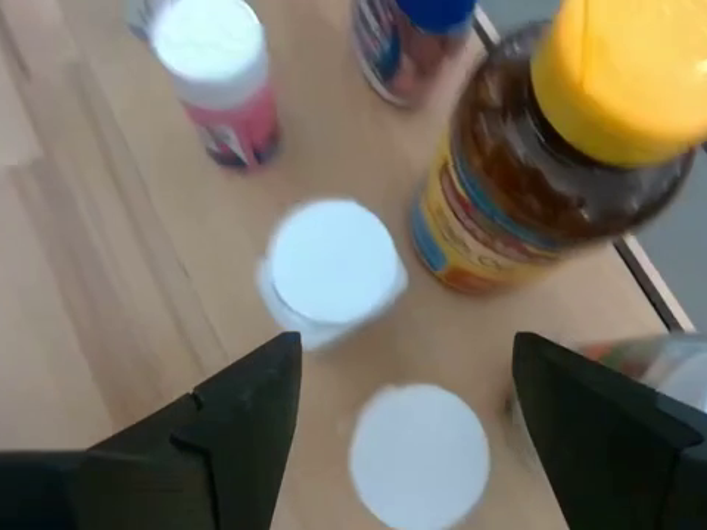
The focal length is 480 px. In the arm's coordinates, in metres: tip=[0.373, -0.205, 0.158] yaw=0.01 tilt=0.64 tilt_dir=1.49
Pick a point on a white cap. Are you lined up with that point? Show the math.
White cap: pixel (419, 443)
Spot straight below the gripper: (373, 377)
Gap right in the image ≈ 0.010 m
Gap up in the image ≈ -0.024 m
Image right, in the arm's axes = (cos(yaw), sin(yaw)) = (cos(0.01), sin(0.01)) = (1.000, 0.010)
Image up, in the arm's axes = (-sin(yaw), cos(yaw)) = (-0.010, 1.000)
Move = gap right × image right + gap up × image up = 0.010 × (1.000, 0.010) + (-0.024) × (-0.010, 1.000) = (0.010, -0.024) m
Target = tip + move = (0.373, -0.205) + (0.010, -0.024) = (0.383, -0.229) m
Distance to move = √(0.010² + (-0.024)²) = 0.026 m
Lined up (within 0.02 m)? 0.026 ≥ 0.02, so no
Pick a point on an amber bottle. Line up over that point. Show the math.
Amber bottle: pixel (563, 164)
Spot straight below the gripper: (373, 377)
Gap right in the image ≈ 0.042 m
Gap up in the image ≈ 0.051 m
Image right, in the arm's axes = (cos(yaw), sin(yaw)) = (cos(0.01), sin(0.01)) = (1.000, 0.010)
Image up, in the arm's axes = (-sin(yaw), cos(yaw)) = (-0.010, 1.000)
Move = gap right × image right + gap up × image up = 0.042 × (1.000, 0.010) + 0.051 × (-0.010, 1.000) = (0.041, 0.051) m
Target = tip + move = (0.373, -0.205) + (0.041, 0.051) = (0.414, -0.154) m
Distance to move = √(0.041² + 0.051²) = 0.065 m
Lined up before the move (within 0.02 m)? 0.065 ≥ 0.02, so no
